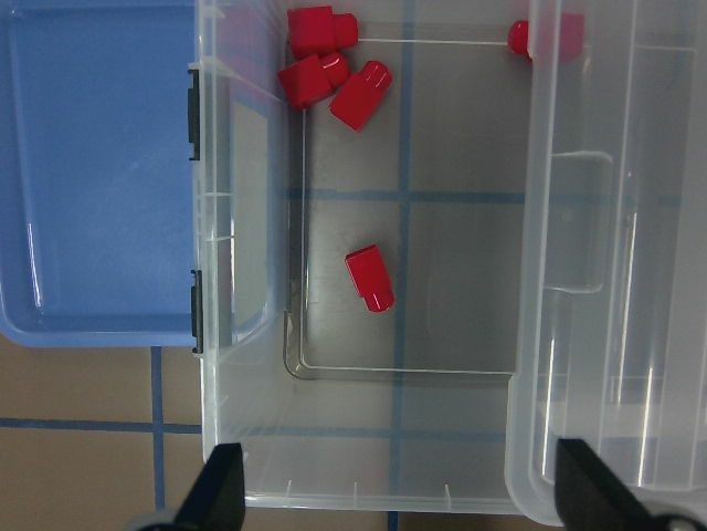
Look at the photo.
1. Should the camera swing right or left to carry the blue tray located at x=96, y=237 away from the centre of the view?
right
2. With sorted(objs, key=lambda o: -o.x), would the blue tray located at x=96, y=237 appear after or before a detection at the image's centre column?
after
